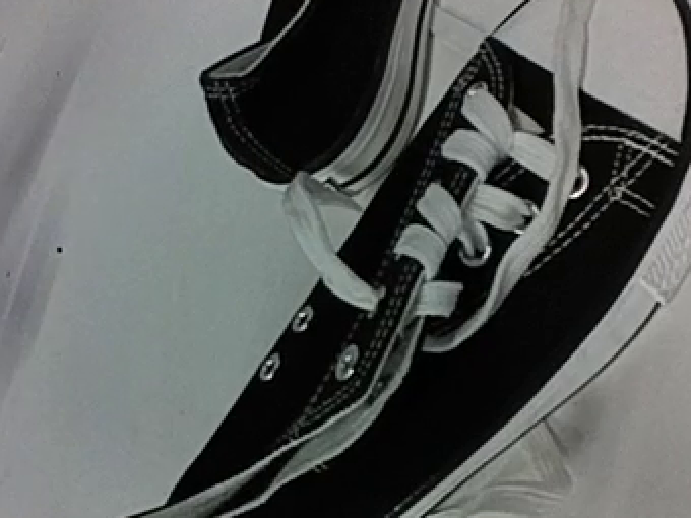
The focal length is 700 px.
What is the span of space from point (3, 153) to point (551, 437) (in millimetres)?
431

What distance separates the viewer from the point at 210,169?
312 mm

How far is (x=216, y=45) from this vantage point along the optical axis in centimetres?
34.5

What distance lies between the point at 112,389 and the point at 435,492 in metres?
0.182

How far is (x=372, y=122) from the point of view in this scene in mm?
235

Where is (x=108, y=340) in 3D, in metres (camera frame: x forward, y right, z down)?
(0.316, -0.112, 0.037)

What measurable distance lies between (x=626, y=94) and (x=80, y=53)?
36.5 centimetres

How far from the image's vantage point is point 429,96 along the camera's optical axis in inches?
9.99

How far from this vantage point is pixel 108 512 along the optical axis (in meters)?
0.281

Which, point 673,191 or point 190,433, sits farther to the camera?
point 190,433

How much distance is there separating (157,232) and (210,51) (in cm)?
9.9

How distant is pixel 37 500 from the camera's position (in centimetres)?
31.4

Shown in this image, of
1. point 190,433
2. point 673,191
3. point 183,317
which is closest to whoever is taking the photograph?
point 673,191

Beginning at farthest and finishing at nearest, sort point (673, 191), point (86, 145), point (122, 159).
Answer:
point (86, 145) → point (122, 159) → point (673, 191)

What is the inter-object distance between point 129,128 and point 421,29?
184 millimetres

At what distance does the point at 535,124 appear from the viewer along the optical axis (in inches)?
7.11

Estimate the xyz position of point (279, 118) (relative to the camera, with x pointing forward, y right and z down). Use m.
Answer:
(0.220, -0.021, -0.045)

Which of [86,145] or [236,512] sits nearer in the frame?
[236,512]

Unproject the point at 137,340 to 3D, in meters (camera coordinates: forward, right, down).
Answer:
(0.304, -0.094, 0.036)

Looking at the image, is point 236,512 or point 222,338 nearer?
point 236,512

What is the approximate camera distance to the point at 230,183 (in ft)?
0.988

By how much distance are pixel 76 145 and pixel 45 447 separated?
180 millimetres

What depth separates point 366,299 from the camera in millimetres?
176
